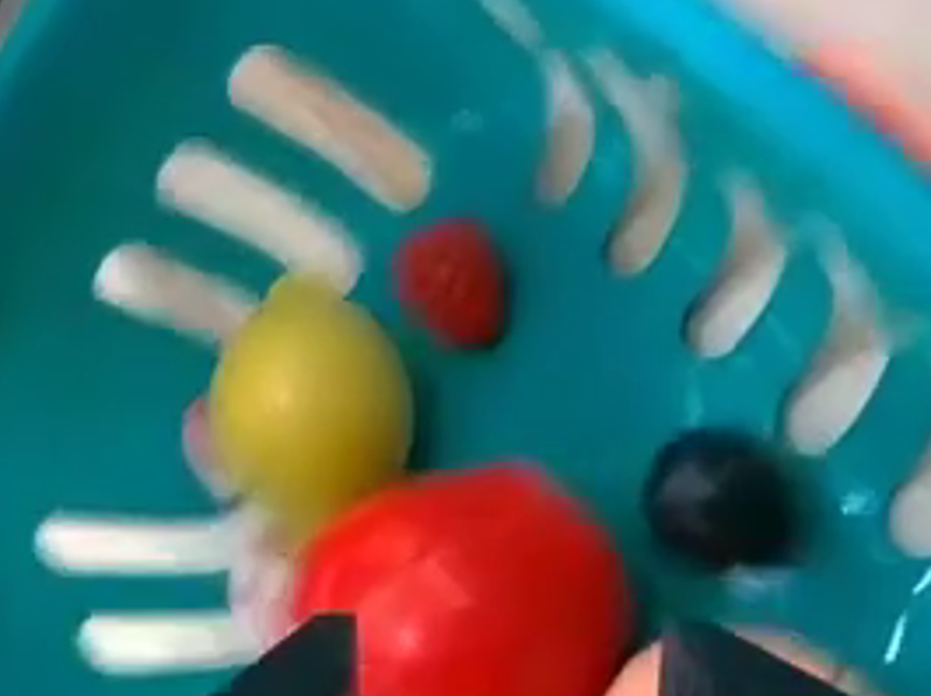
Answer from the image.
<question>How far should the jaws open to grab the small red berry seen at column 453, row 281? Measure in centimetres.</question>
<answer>2.4 centimetres</answer>
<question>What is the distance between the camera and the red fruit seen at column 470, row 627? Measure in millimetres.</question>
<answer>194 millimetres</answer>
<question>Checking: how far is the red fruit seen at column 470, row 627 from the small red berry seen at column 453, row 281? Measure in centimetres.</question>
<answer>8.0 centimetres</answer>
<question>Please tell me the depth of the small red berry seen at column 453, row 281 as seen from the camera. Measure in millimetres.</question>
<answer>238 millimetres</answer>
